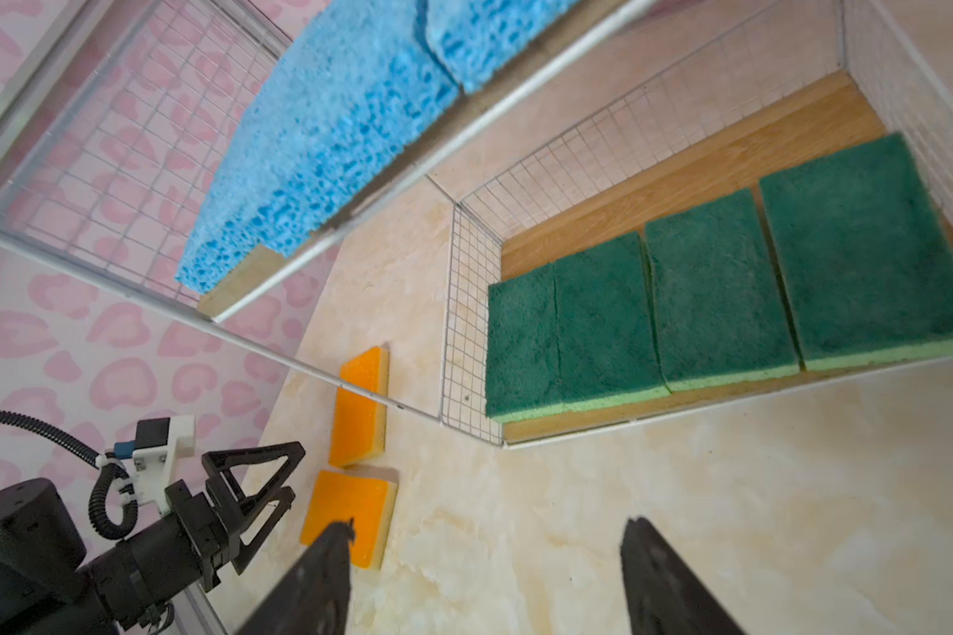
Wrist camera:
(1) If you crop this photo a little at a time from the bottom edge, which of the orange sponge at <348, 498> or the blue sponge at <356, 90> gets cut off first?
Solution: The orange sponge.
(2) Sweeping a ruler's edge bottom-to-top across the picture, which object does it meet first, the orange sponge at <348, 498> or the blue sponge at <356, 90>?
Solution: The orange sponge.
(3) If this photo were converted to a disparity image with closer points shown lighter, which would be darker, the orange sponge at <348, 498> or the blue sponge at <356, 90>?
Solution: The orange sponge.
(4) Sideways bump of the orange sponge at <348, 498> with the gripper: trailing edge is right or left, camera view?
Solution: Right.
